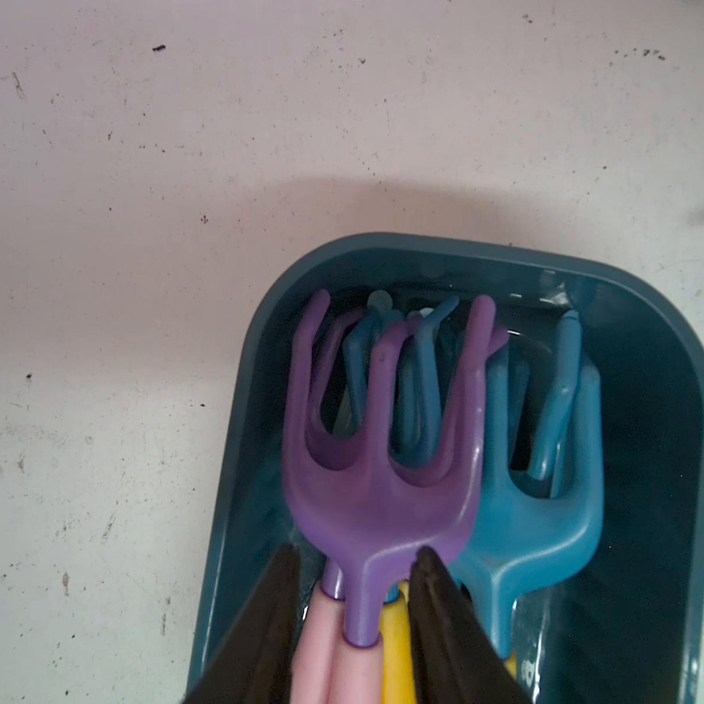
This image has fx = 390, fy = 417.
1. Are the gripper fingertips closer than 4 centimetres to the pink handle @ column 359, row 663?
No
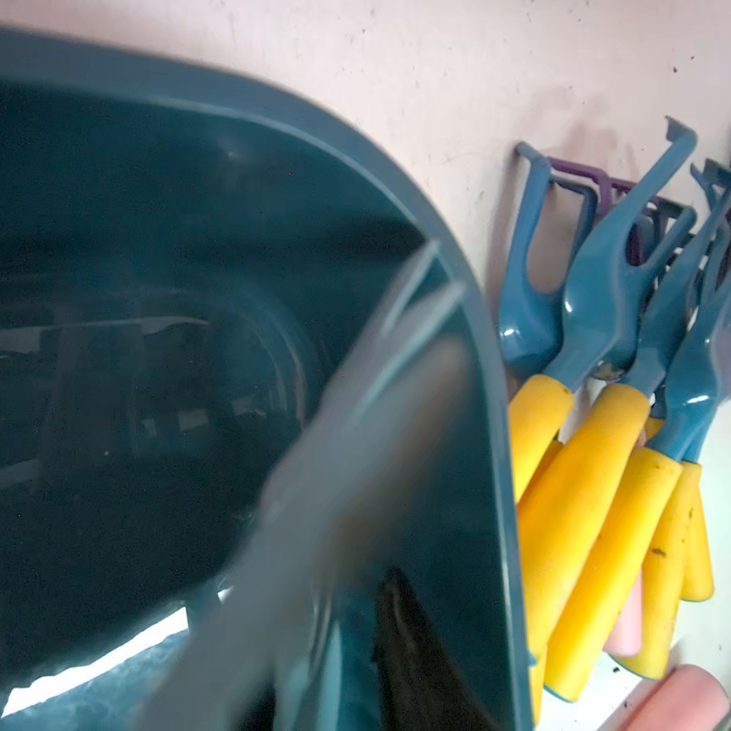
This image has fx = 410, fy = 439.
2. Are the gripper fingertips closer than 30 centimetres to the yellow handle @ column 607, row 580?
Yes
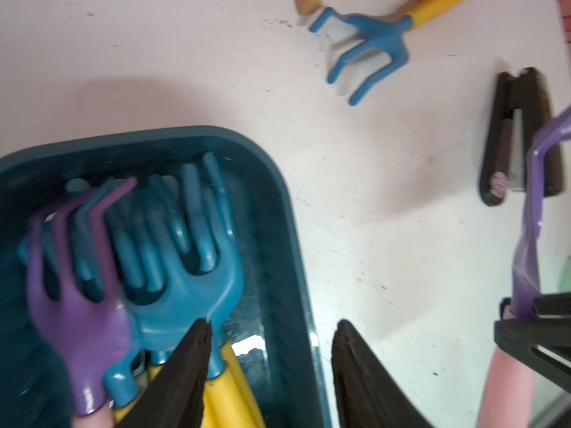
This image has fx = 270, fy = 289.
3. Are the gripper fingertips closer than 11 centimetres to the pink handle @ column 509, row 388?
No
